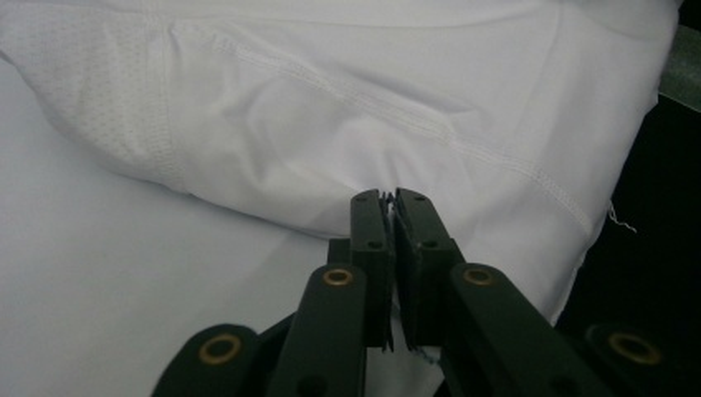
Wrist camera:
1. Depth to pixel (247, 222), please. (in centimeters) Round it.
It's roughly 12 centimeters from the lens.
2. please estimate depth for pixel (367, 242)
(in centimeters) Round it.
Estimated at 8 centimeters.
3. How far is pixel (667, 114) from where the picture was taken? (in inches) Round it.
Maybe 10 inches.
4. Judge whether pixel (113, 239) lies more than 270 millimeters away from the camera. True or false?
False.
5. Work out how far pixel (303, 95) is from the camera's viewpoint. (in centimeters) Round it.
It's roughly 14 centimeters from the lens.
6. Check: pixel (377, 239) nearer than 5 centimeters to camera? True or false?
False.
